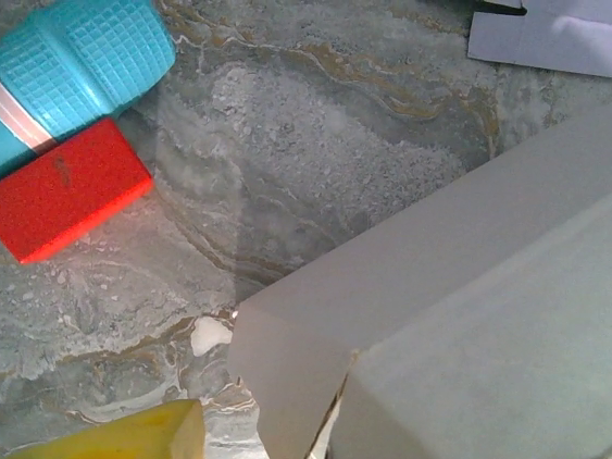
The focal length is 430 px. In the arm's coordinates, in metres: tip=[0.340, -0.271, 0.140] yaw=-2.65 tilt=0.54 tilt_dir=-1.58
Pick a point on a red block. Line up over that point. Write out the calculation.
Red block: at (63, 195)
Where the gripper would land: (222, 338)
Error right in the image ≈ -0.065 m
Error up in the image ≈ 0.062 m
Image right, in the arm's axes = (cos(yaw), sin(yaw)) = (cos(-2.65), sin(-2.65)) = (-0.882, -0.472)
Image up, in the arm's axes = (-sin(yaw), cos(yaw)) = (0.472, -0.882)
Move = error right × image right + error up × image up = -0.065 × (-0.882, -0.472) + 0.062 × (0.472, -0.882) = (0.087, -0.024) m
New position = tip + move = (0.340, -0.271) + (0.087, -0.024) = (0.427, -0.295) m
Length of the move = √(0.087² + (-0.024)²) = 0.090 m
Already lined up (within 0.02 m)? 0.090 ≥ 0.02, so no
